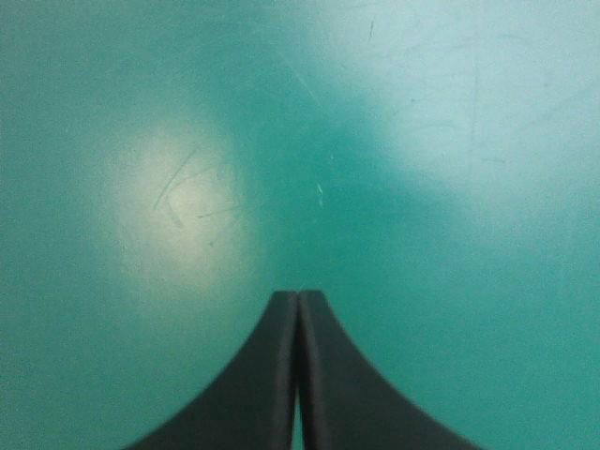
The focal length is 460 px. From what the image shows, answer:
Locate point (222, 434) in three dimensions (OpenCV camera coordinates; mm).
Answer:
(-10, 30, 61)

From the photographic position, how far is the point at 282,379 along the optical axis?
0.077 m

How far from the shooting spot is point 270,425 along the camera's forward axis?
2.49 inches

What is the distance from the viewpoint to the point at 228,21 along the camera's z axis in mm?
185

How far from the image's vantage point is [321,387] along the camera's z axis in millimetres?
75

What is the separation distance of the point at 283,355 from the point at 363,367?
0.015 m

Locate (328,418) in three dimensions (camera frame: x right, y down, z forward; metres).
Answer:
(0.004, 0.030, 0.065)

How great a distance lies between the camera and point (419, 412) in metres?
0.067

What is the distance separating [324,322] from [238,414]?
3.5cm

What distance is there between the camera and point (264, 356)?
84 millimetres

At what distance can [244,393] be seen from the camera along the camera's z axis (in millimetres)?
73

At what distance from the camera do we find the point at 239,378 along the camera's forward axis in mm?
77

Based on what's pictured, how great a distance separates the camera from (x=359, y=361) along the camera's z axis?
83mm

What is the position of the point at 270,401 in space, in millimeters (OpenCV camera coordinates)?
(-4, 30, 70)
